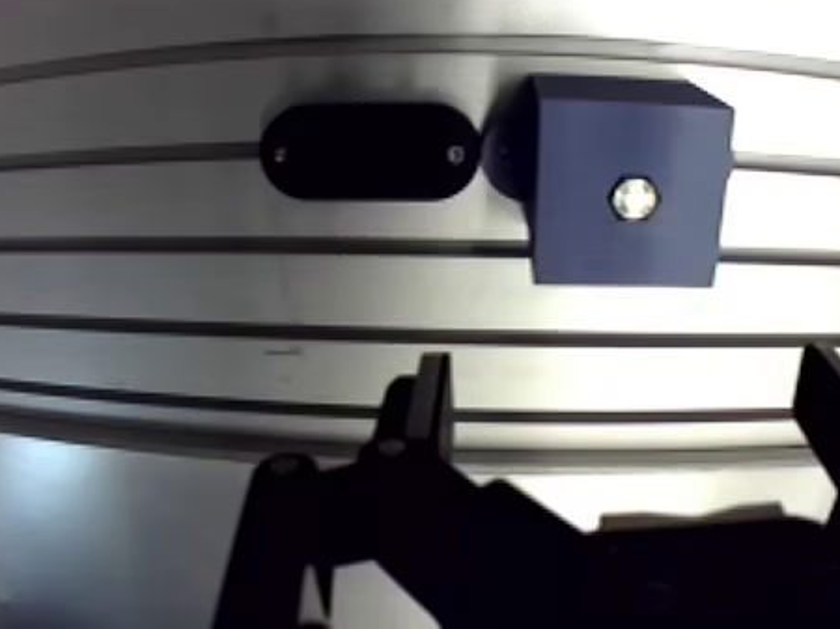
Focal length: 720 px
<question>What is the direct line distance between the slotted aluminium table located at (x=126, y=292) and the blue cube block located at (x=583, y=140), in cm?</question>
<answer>Close to 26.8 centimeters.</answer>
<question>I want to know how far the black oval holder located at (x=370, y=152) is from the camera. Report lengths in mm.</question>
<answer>The black oval holder located at (x=370, y=152) sits about 317 millimeters away.</answer>
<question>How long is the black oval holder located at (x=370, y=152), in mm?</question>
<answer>It comes to about 104 millimeters.</answer>
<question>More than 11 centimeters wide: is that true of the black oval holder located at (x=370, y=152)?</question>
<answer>nope</answer>
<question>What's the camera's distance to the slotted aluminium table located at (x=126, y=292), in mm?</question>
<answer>It's roughly 362 millimeters from the lens.</answer>
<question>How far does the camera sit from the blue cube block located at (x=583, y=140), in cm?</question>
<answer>Roughly 25.9 centimeters.</answer>
